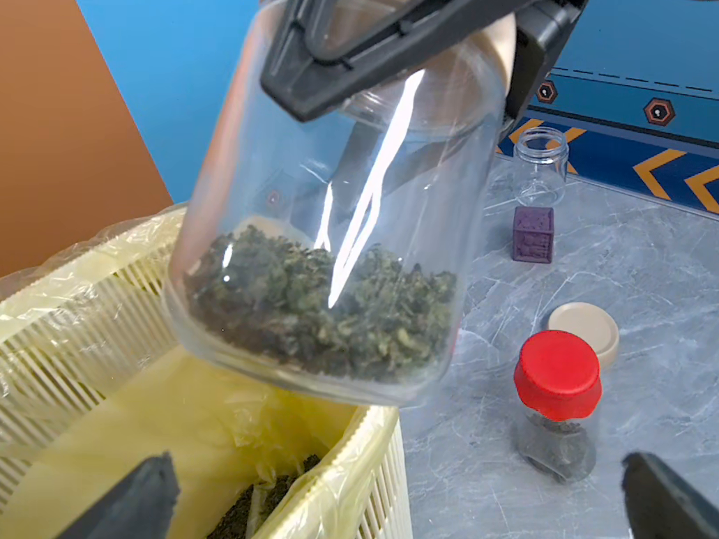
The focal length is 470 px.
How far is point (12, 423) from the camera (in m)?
0.29
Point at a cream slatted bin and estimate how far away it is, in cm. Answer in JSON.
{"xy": [33, 354], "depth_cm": 30.2}
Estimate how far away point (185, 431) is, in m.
0.38
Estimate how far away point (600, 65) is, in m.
0.77
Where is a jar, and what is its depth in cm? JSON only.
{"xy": [558, 383], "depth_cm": 37.8}
